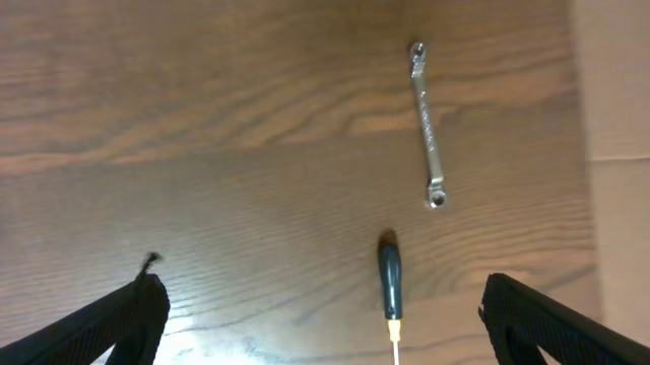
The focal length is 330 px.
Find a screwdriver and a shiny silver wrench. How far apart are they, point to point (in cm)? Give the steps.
Screwdriver: at (389, 249), depth ≈ 32.1 cm
Shiny silver wrench: at (437, 197), depth ≈ 34.0 cm
Offset across the image ≈ 7.3 cm
Depth offset = 34.0 - 32.1 = 1.9 cm
Total distance = √(offset across the image² + depth offset²) = √(7.3² + 1.9²) = 7.5 cm
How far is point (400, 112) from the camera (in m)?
0.335
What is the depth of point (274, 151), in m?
0.316
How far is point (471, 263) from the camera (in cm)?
35.2
